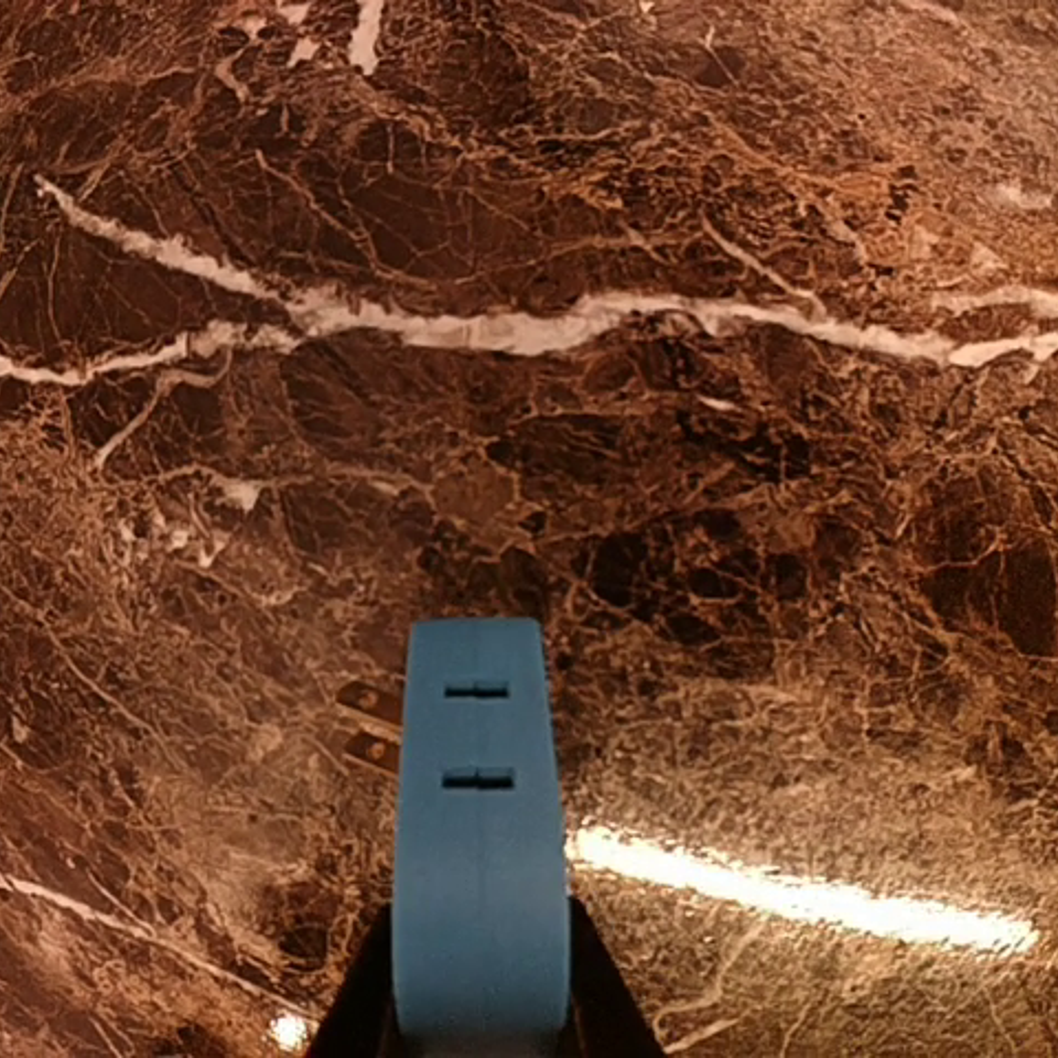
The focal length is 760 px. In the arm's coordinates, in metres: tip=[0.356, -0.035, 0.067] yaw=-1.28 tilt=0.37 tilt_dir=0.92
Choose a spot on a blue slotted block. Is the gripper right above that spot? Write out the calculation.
Blue slotted block: pixel (479, 816)
Spot straight below the gripper: (539, 771)
Error right in the picture ≈ 0.003 m
Error up in the picture ≈ 0.024 m (as if seen from straight overhead; perspective puts the point's pixel below the landing spot)
Picture right, in the arm's axes = (cos(yaw), sin(yaw)) = (cos(-1.28), sin(-1.28)) = (0.287, -0.958)
Picture up, in the arm's axes = (-sin(yaw), cos(yaw)) = (0.958, 0.287)
Move = error right × picture right + error up × picture up = 0.003 × (0.287, -0.958) + 0.024 × (0.958, 0.287) = (0.024, 0.004) m
Goal = tip + move = (0.356, -0.035) + (0.024, 0.004) = (0.380, -0.031) m
Length of the move = √(0.024² + 0.004²) = 0.024 m
Lined up (within 0.02 m)? 0.024 ≥ 0.02, so no
